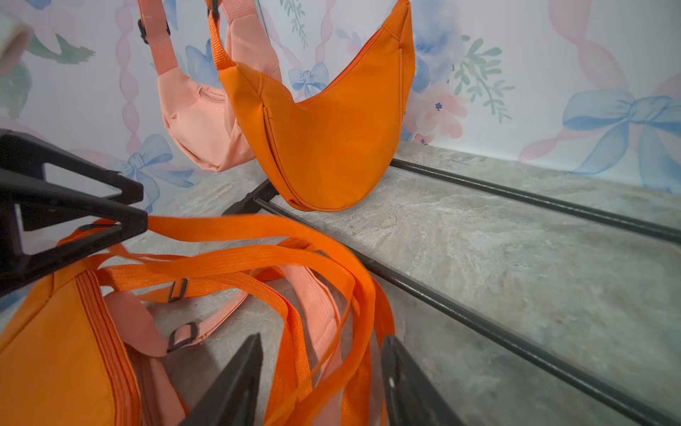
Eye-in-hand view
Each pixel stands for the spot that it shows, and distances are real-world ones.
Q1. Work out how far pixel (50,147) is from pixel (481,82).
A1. About 51.0 cm, straight-line.

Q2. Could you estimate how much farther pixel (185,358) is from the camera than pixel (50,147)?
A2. About 9.6 cm further away.

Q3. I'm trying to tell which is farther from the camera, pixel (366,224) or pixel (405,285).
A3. I'd go with pixel (366,224).

